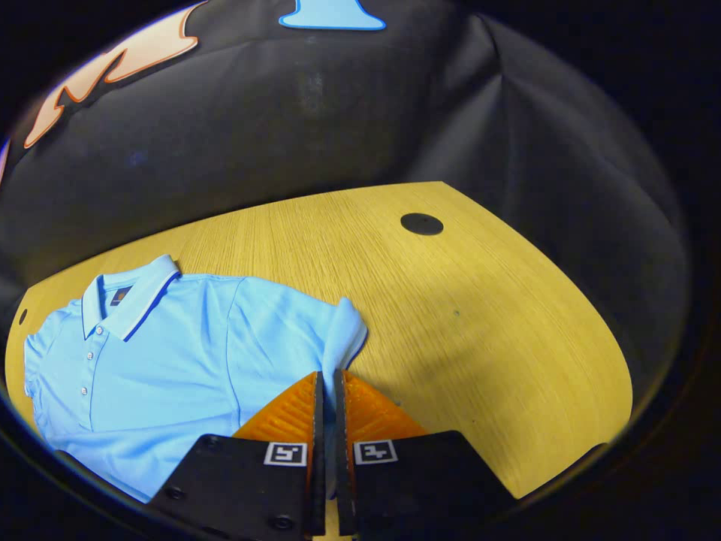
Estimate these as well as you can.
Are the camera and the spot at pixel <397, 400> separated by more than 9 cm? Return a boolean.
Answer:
true
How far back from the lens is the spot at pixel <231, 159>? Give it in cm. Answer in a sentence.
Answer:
The spot at pixel <231, 159> appears at a camera distance of 26.9 cm.
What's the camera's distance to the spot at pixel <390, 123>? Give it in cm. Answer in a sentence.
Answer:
The spot at pixel <390, 123> is at a depth of 33.0 cm.
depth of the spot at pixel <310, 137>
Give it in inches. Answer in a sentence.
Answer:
Looking through the camera, the spot at pixel <310, 137> is about 11.7 in away.
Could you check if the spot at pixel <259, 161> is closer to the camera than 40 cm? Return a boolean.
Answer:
true
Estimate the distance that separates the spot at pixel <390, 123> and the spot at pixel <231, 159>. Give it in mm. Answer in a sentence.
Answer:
The actual distance between the spot at pixel <390, 123> and the spot at pixel <231, 159> is close to 262 mm.
